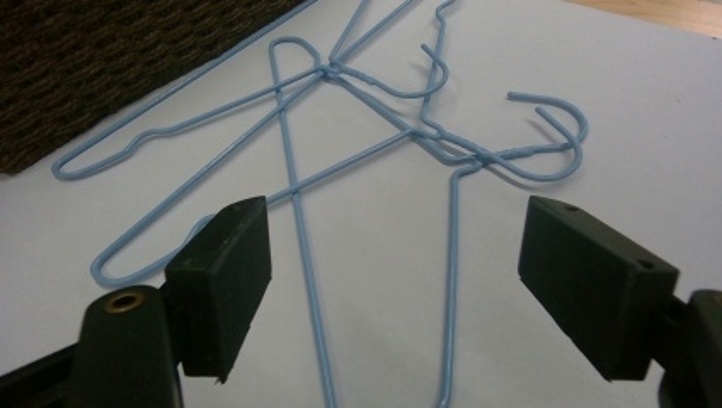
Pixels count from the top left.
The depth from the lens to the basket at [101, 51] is 275 millimetres.
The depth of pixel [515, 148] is 242 millimetres.
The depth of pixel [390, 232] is 218 millimetres.
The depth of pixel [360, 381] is 172 millimetres.
